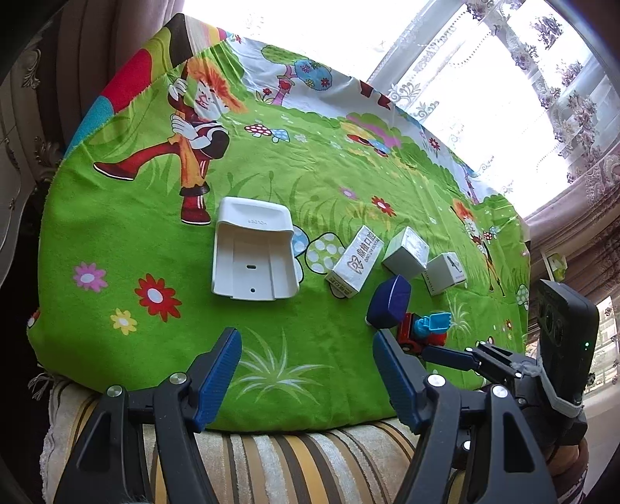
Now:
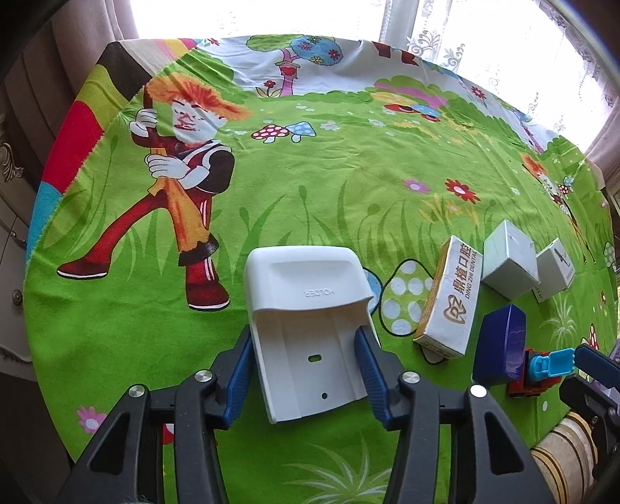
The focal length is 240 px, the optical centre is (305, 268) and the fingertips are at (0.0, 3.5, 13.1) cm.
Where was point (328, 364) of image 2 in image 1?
[259, 273]
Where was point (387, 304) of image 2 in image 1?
[310, 252]
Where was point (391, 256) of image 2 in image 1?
[319, 227]
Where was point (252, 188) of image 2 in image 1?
[238, 162]
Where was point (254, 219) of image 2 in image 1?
[236, 181]
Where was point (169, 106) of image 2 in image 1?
[196, 84]
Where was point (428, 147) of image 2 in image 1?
[368, 171]
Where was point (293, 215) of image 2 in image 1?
[262, 187]
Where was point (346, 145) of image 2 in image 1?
[308, 154]
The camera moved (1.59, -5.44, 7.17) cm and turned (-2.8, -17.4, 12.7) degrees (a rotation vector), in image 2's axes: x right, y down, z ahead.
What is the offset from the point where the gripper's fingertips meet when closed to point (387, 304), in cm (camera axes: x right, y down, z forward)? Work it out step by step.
Match in image 1: (310, 252)
Lens distortion: small
Corrected for the turn = (310, 252) rotated by (2.8, 17.4, -12.7) degrees = (380, 230)
Parallax in y = 230 - 304 = -74 px
Pixels from centre = 230 - 268 = -38 px
Depth = (focal length * move down - pixels from centre * move ahead) / parallax = (240 * (-5.44) - (-38) * 7.17) / (-74) = (-1305.6 - (-272.46)) / (-74) = -1033.14 / (-74) = 14.0 cm
Right of the camera ≈ 5.1 cm
Down from the camera ≈ 2.2 cm
Offset = (right, down, depth) - fingertips = (5.1, 2.2, 14.0) - (0.0, 3.5, 13.1) = (5.1, -1.3, 0.9) cm
Is that point where the fingertips would close? no
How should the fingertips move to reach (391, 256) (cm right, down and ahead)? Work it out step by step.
Match in image 1: (319, 227)
Lens distortion: small
Corrected for the turn = (319, 227) rotated by (2.8, 17.4, -12.7) degrees = (384, 201)
Parallax in y = 201 - 256 = -55 px
Pixels from centre = 201 - 268 = -67 px
Depth = (focal length * move down - pixels from centre * move ahead) / parallax = (240 * (-5.44) - (-67) * 7.17) / (-55) = (-1305.6 - (-480.39)) / (-55) = -825.21 / (-55) = 15.0 cm
Right of the camera ≈ 5.7 cm
Down from the camera ≈ -0.7 cm
Offset = (right, down, depth) - fingertips = (5.7, -0.7, 15.0) - (0.0, 3.5, 13.1) = (5.7, -4.2, 1.9) cm
Is that point where the fingertips would close? no
